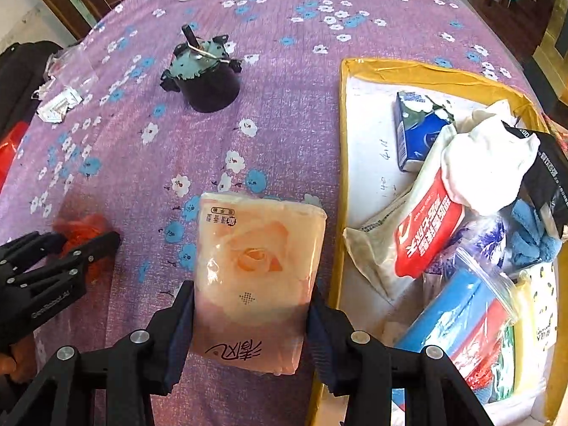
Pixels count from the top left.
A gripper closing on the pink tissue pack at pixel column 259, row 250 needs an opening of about 4.8 centimeters.
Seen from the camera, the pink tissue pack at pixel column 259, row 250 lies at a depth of 10.0 centimeters.
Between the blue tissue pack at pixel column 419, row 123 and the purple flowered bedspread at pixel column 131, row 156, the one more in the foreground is the blue tissue pack.
